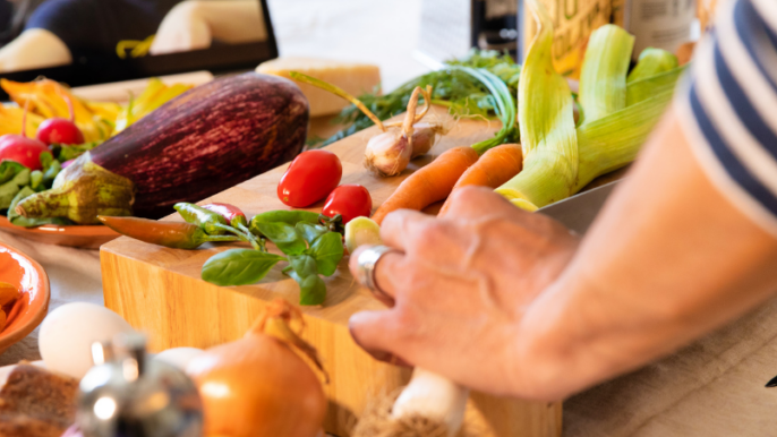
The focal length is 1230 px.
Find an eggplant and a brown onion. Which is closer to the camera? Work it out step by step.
Eggplant: at (182, 152), depth ≈ 103.1 cm
Brown onion: at (258, 397), depth ≈ 62.9 cm
Compare the depths: 62.9 < 103.1
Answer: brown onion
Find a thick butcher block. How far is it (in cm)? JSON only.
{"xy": [350, 369], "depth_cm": 74.2}
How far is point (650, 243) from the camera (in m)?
0.535
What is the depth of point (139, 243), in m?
0.852
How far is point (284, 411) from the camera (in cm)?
63.4
